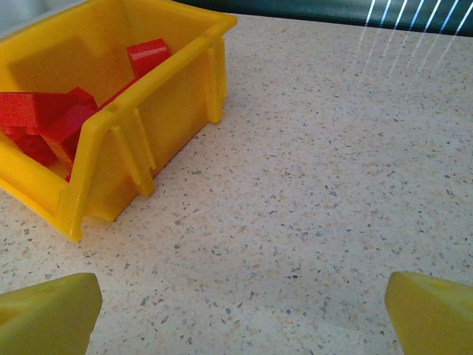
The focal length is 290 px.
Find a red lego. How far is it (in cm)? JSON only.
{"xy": [146, 55], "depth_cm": 24.2}
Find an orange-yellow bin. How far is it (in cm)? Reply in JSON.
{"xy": [75, 48], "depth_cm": 22.5}
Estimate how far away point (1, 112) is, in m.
0.170
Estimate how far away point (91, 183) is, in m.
0.154
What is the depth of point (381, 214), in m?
0.196
